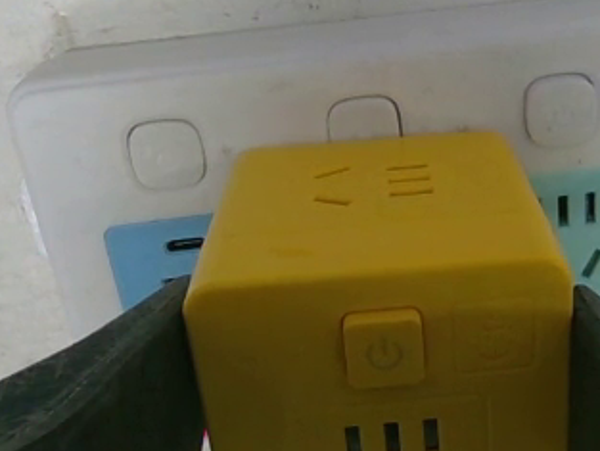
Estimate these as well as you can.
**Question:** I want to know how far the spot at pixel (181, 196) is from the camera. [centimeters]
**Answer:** 18.3

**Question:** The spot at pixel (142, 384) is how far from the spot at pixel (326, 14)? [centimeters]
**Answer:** 11.1

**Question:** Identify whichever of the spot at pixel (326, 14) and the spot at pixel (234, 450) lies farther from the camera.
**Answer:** spot at pixel (326, 14)

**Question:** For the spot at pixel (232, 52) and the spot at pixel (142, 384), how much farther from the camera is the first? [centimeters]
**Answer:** 6.5

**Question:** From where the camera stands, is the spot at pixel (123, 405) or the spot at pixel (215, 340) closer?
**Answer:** spot at pixel (123, 405)

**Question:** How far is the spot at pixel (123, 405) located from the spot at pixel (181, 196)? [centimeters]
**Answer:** 8.1

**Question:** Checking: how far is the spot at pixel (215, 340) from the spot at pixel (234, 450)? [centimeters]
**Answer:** 2.0

